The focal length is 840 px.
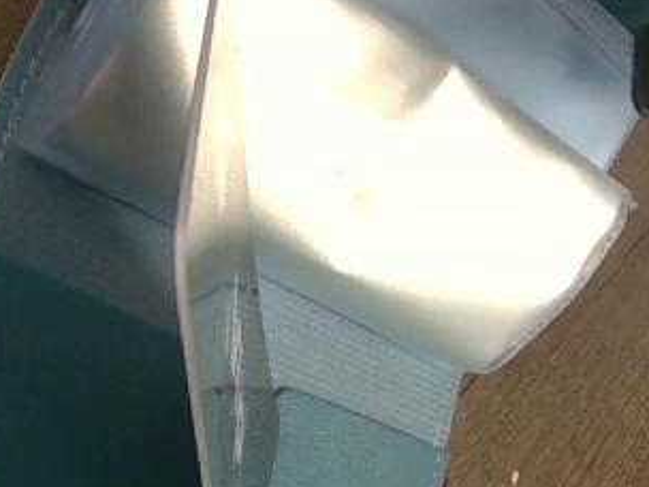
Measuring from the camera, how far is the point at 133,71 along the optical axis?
0.10 metres

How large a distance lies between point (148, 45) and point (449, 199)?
0.175 ft

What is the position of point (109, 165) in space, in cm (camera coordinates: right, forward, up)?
(-2.9, 11.1, 1.1)

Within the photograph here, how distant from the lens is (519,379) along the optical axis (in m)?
0.19

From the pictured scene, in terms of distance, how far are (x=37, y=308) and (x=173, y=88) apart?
0.116 ft

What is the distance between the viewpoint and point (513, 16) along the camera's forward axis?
14.2 centimetres

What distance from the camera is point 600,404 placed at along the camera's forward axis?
205 millimetres

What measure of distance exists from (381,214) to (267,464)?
0.04 m

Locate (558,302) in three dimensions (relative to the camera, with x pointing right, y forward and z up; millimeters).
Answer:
(40, 152, -10)

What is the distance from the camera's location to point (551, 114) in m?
0.15

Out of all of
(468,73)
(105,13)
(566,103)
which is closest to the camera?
(105,13)

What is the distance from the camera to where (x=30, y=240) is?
0.365 feet

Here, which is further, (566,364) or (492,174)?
(566,364)

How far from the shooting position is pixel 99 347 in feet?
0.38

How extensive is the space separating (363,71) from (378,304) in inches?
1.65

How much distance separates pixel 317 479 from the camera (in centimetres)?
14.4

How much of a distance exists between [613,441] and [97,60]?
0.519 feet

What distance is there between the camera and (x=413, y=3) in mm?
129

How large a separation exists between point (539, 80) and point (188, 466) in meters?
0.09

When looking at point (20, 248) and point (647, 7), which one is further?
point (647, 7)

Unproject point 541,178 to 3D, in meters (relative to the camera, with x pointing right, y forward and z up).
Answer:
(0.034, 0.138, 0.010)

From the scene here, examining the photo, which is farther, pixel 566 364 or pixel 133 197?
pixel 566 364

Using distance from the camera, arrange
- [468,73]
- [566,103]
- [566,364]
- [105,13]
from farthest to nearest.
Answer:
[566,364]
[566,103]
[468,73]
[105,13]
